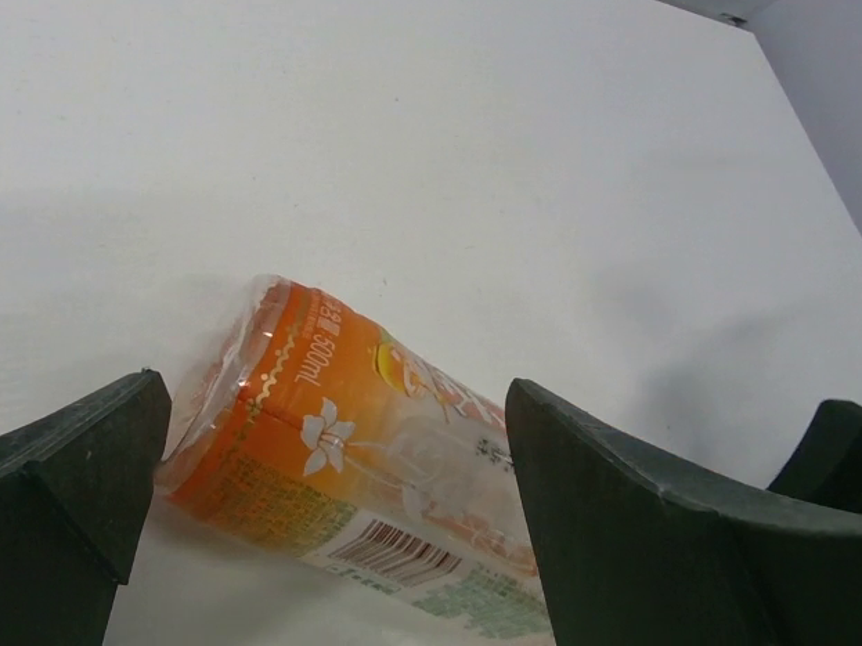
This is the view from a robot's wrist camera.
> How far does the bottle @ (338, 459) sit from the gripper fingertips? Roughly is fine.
2 centimeters from the fingertips.
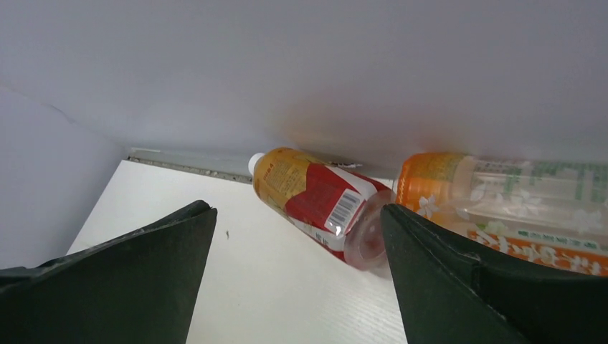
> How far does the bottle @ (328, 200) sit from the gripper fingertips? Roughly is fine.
9 centimeters from the fingertips.
